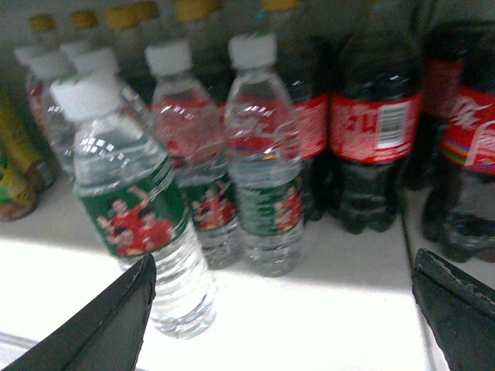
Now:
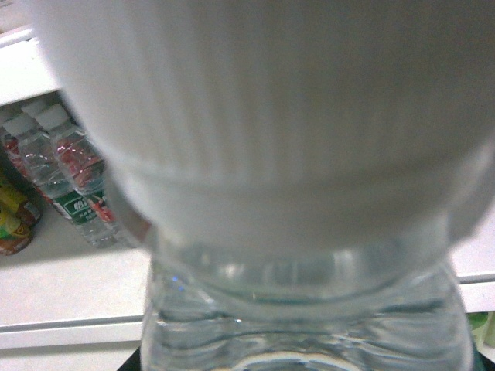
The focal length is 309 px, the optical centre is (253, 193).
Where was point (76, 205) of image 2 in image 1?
hidden
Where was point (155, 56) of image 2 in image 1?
out of view
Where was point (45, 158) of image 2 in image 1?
hidden
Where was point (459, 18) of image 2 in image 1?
out of view
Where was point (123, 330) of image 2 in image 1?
out of view
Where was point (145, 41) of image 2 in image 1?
out of view
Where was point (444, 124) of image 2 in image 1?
out of view
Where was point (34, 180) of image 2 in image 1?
[52, 142]
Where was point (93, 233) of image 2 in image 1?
hidden
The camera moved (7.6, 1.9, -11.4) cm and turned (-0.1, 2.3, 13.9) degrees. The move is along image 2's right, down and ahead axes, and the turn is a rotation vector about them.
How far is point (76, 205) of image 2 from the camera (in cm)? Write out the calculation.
In image 1: hidden, so can't triangulate
Depth by eye ≈ 43.9 cm
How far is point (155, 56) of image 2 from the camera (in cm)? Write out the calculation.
In image 1: out of view, so can't triangulate
Depth by eye ≈ 17.3 cm
